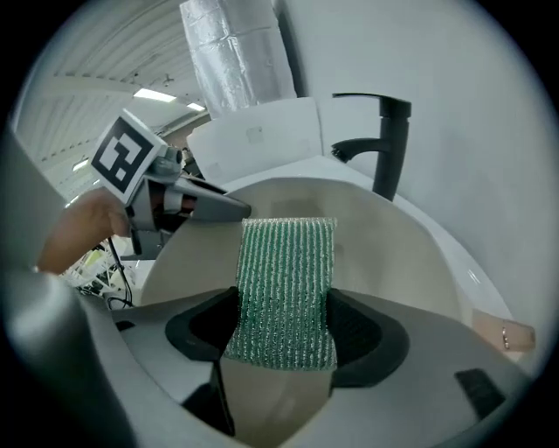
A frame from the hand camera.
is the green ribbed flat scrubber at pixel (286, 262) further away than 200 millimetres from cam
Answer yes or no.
no
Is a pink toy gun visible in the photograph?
No, there is no pink toy gun visible in the photograph.
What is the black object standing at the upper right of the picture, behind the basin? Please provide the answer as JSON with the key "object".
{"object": "faucet"}
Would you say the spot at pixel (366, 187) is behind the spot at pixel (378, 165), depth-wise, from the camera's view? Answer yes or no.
yes
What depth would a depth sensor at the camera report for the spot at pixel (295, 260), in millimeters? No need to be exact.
Roughly 90 millimetres from the viewpoint.
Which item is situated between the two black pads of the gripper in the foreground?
A green ribbed scrubber is situated between the two black pads.
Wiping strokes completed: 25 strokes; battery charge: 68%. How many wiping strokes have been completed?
A total of 25 strokes have been completed.
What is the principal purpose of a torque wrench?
A torque wrench is used to tighten fasteners to a specified torque.
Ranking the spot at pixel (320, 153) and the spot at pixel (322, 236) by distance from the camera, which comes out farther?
The spot at pixel (320, 153) lies farther out.
